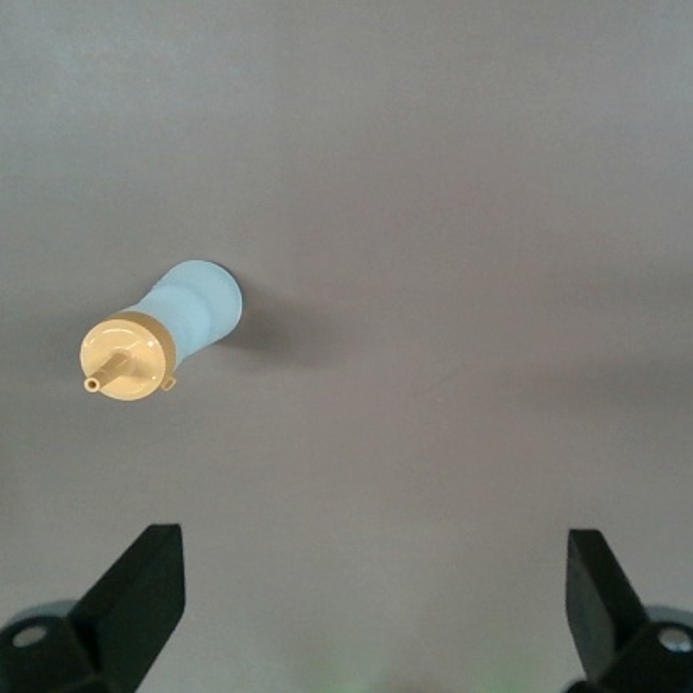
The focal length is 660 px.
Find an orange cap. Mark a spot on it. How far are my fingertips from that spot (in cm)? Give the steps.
Where the fingertips would meet: pixel (380, 543), depth ≈ 16.4 cm
Orange cap: pixel (127, 354), depth ≈ 39.8 cm
Forward = object depth - fingertip depth = 39.8 - 16.4 = 23.4 cm
Right of the fingertips ≈ -17.0 cm
Down from the fingertips ≈ -3.0 cm
Distance = √(forward² + right² + down²) = √(23.4² + (-17.0)² + (-3.0)²) = 29.1 cm
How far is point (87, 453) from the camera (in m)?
0.59
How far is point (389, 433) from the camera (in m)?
0.58
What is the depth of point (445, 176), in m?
0.53
